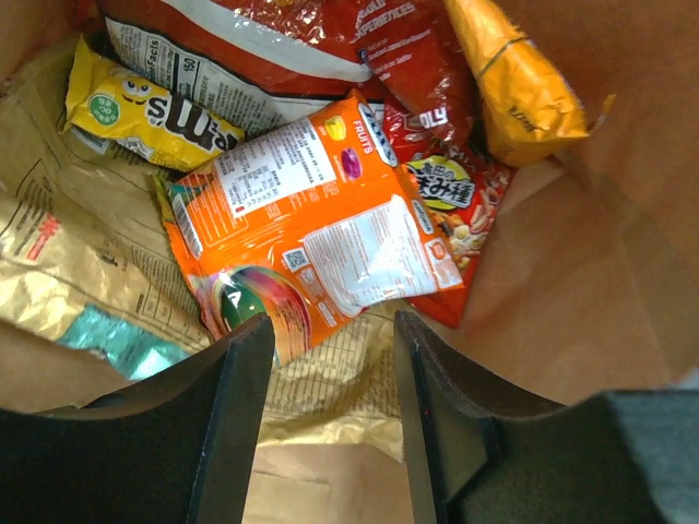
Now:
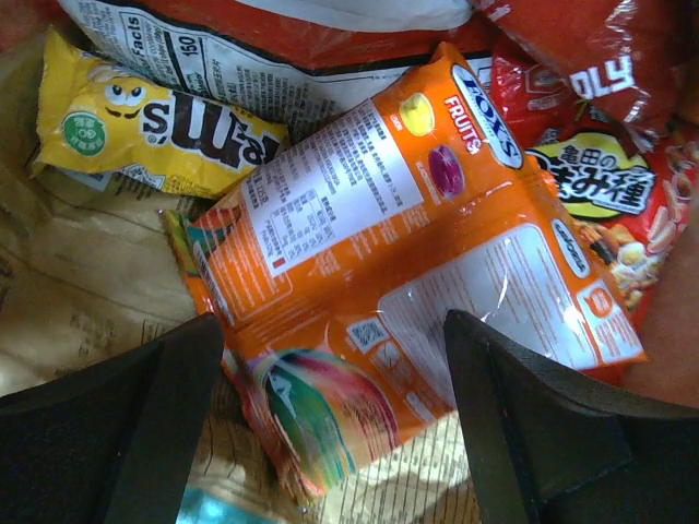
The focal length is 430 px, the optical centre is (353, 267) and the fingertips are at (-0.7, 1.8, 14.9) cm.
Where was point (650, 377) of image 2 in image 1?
[473, 313]
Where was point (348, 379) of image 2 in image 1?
[281, 289]
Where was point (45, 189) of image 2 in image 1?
[66, 144]
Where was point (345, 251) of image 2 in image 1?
[285, 204]
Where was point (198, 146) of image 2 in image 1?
[182, 132]
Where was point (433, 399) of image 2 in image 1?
[335, 309]
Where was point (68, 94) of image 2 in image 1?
[90, 81]
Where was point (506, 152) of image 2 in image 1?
[387, 157]
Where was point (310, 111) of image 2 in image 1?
[263, 121]
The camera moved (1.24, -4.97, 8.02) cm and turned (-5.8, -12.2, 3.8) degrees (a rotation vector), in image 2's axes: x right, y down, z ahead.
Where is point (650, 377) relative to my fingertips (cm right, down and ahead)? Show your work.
Match in image 1: (473, 313)
Lens distortion: small
With the camera's turn undone = (473, 313) rotated by (5.8, 12.2, -3.8) degrees = (580, 259)
Disparity in y = 259 - 377 = -118 px
Pixels from centre = 259 - 267 = -8 px
Depth = (focal length × move down - pixels from centre × move ahead) / disparity = (430 × (-4.97) - (-8) × 8.02) / (-118) = (-2137.1 - (-64.16)) / (-118) = -2072.94 / (-118) = 17.6 cm
Right of the camera = (x - centre x) × depth / focal length = (650 - 353) × 17.6 / 430 = 12.2 cm
Down from the camera = (y - centre y) × depth / focal length = (377 - 267) × 17.6 / 430 = 4.5 cm
From the fingertips = (right, down, depth) - fingertips = (12.2, 4.5, 17.6) - (-0.7, 1.8, 14.9) = (12.9, 2.7, 2.7) cm
Between the fingers? no
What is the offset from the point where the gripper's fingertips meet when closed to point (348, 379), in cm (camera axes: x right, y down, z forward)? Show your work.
Match in image 1: (281, 289)
Lens distortion: small
With the camera's turn undone = (281, 289) rotated by (5.8, 12.2, -3.8) degrees = (373, 247)
Disparity in y = 247 - 379 = -132 px
Pixels from centre = 247 - 267 = -20 px
Depth = (focal length × move down - pixels from centre × move ahead) / disparity = (430 × (-4.97) - (-20) × 8.02) / (-132) = (-2137.1 - (-160.4)) / (-132) = -1976.7 / (-132) = 15.0 cm
Right of the camera = (x - centre x) × depth / focal length = (348 - 353) × 15.0 / 430 = -0.2 cm
Down from the camera = (y - centre y) × depth / focal length = (379 - 267) × 15.0 / 430 = 3.9 cm
From the fingertips = (right, down, depth) - fingertips = (-0.2, 3.9, 15.0) - (-0.7, 1.8, 14.9) = (0.5, 2.1, 0.1) cm
Between the fingers? maybe
